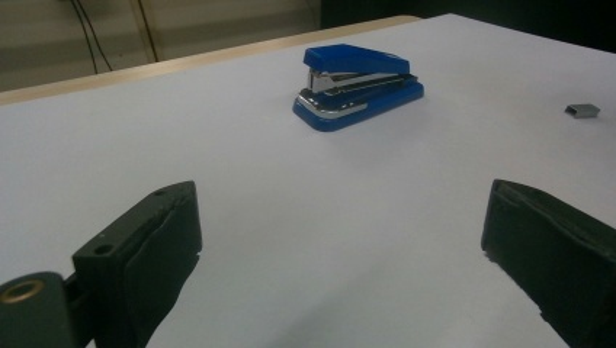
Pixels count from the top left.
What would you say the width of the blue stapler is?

Around 6.4 centimetres, I'd say.

